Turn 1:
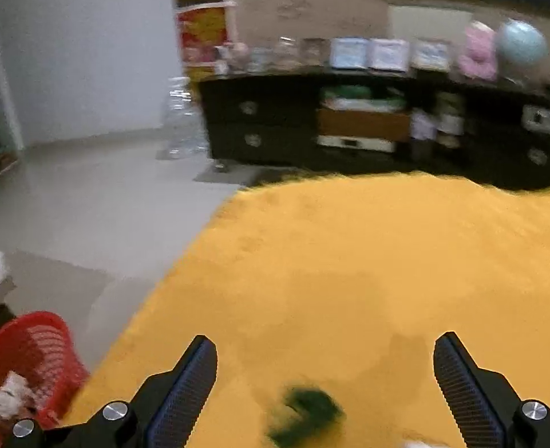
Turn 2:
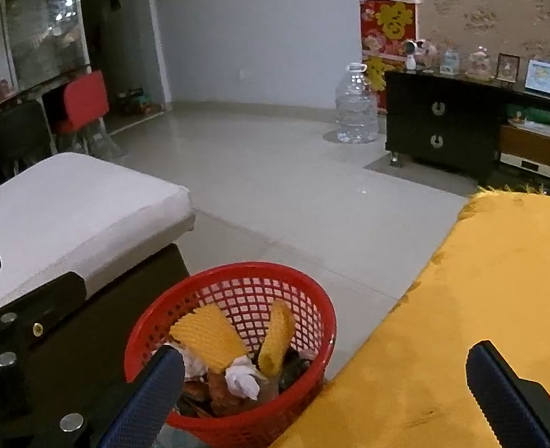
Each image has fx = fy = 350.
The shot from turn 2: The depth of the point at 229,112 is 2.929m.
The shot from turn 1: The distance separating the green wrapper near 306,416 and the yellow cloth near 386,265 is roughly 0.217m.
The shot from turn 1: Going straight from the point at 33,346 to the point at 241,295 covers 0.322m.
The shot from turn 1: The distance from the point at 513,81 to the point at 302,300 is 1.238m.
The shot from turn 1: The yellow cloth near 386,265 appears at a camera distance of 0.390m.
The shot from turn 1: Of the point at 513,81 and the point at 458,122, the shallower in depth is the point at 513,81.
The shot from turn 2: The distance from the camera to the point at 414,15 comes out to 1.474m.
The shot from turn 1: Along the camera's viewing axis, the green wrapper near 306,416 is 0.226m out.
